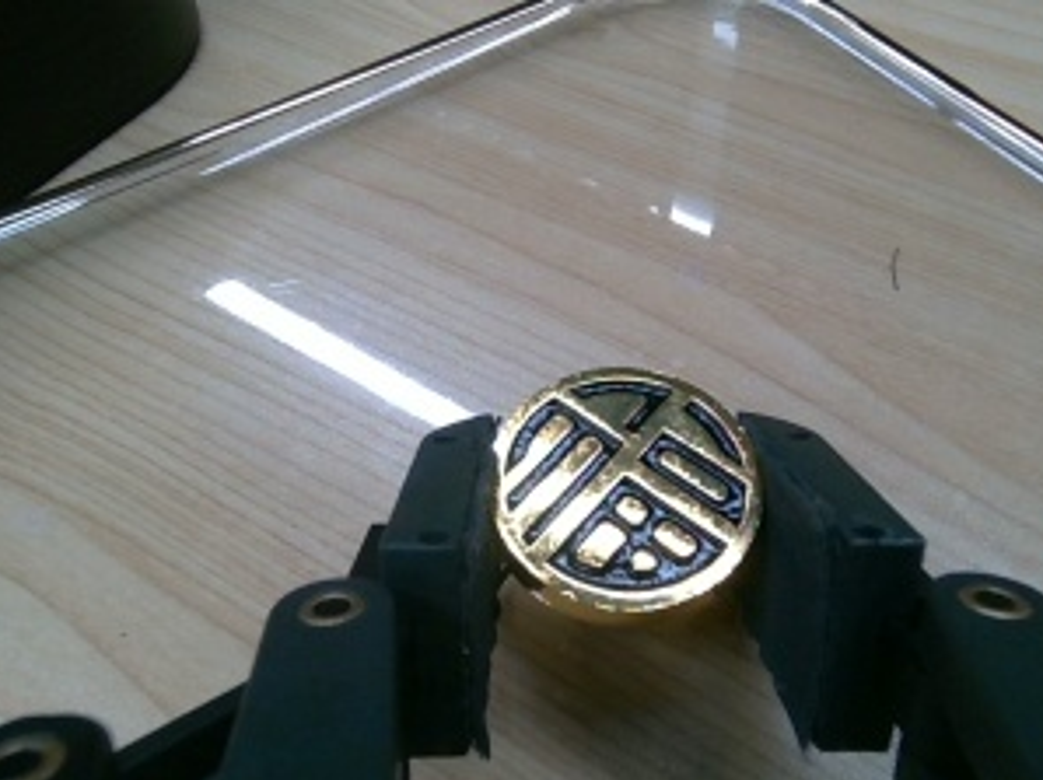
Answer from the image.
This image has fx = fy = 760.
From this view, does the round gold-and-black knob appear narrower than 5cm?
yep

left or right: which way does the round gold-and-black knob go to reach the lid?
right

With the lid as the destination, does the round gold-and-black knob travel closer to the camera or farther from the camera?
farther

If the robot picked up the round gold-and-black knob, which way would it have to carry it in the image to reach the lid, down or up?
up

